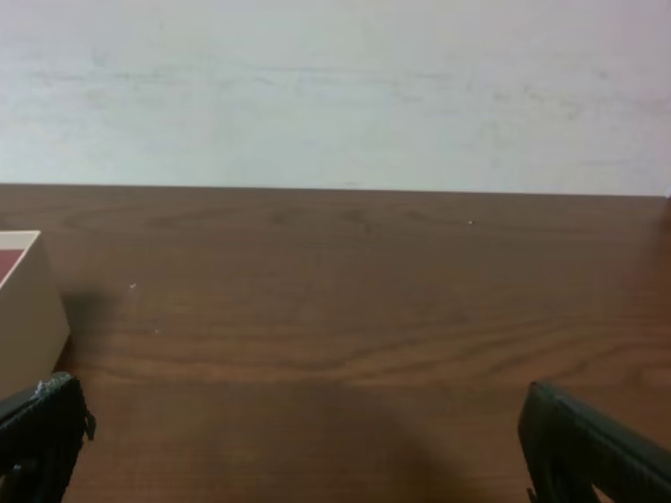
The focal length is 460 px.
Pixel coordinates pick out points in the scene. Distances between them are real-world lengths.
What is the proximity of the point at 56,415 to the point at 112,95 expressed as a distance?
54.1cm

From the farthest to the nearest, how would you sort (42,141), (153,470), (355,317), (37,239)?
(42,141) > (355,317) > (37,239) > (153,470)

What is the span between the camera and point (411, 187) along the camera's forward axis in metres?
0.634

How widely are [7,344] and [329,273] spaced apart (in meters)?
0.272

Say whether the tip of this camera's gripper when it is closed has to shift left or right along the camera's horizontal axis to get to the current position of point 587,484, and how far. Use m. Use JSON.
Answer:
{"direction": "right", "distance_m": 0.051}

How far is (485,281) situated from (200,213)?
1.074 feet

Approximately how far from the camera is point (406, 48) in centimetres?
53.8

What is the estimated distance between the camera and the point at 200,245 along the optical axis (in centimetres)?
47.2

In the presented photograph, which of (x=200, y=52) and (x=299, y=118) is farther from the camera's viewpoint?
(x=299, y=118)

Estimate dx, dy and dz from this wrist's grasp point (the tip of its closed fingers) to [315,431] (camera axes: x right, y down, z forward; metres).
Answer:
(-0.005, 0.080, 0.195)

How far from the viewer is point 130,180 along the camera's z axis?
58.6cm

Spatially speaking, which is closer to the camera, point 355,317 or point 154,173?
point 355,317

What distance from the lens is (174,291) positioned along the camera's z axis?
0.401 metres

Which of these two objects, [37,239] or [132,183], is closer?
[37,239]

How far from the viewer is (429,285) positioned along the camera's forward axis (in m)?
0.442

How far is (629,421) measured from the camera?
32.1 centimetres

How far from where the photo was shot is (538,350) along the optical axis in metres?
0.376

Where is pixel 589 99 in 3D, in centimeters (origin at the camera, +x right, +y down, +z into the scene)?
(31.7, -19.0, 59.3)

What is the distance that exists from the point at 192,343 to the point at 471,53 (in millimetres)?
457

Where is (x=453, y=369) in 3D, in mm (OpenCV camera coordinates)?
(87, 88, 348)

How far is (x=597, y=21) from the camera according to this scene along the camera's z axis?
1.792ft

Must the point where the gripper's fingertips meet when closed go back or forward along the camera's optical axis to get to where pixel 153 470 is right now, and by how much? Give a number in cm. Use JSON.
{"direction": "forward", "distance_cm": 16.0}

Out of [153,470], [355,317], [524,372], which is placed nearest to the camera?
[153,470]

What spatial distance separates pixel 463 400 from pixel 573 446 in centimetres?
25.9

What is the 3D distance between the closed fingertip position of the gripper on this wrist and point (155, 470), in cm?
20.9

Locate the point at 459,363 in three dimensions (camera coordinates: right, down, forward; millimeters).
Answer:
(93, 86, 355)

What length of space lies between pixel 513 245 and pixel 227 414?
1.222 ft
